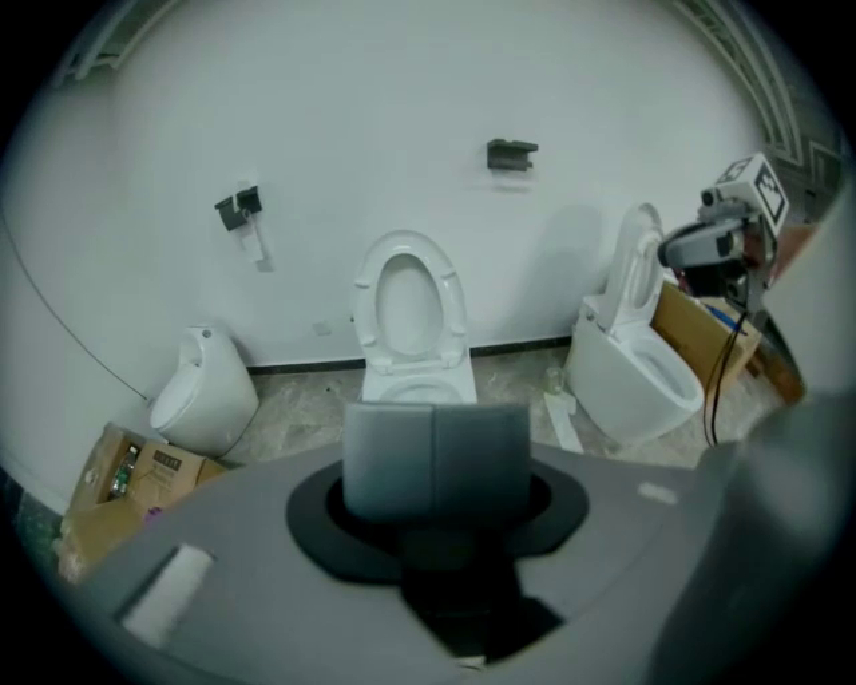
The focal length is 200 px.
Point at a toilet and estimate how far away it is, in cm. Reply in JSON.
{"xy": [408, 313], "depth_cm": 64.8}
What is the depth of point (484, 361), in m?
1.191
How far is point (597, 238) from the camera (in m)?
0.786
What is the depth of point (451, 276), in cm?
55.6
